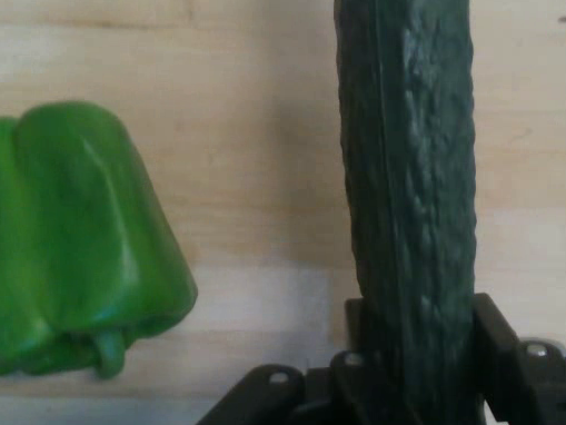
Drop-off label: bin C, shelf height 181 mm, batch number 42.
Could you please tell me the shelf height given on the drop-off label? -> The shelf height on the label is 181 mm.
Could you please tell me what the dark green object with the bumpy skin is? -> It is a cucumber.
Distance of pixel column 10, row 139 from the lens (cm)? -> 21.0 cm.
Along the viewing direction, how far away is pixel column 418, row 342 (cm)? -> 15.3 cm.
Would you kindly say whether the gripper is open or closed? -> Closed around an object
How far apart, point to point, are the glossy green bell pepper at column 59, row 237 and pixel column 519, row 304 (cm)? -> 16.7 cm.
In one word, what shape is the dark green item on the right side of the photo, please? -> Cylindrical
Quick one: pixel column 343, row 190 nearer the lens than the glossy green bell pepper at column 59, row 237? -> No.
